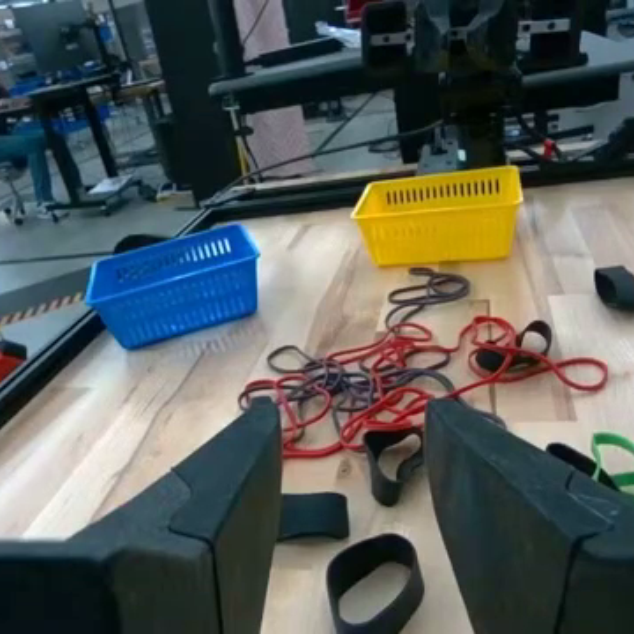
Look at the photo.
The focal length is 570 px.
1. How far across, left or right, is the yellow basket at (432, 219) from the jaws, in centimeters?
right by 10.4
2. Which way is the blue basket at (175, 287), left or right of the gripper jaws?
left
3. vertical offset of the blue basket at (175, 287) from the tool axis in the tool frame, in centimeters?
down by 8.2
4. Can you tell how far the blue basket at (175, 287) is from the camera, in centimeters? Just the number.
48.1
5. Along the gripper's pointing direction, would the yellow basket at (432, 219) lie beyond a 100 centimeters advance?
no
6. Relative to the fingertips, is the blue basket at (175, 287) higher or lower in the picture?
higher
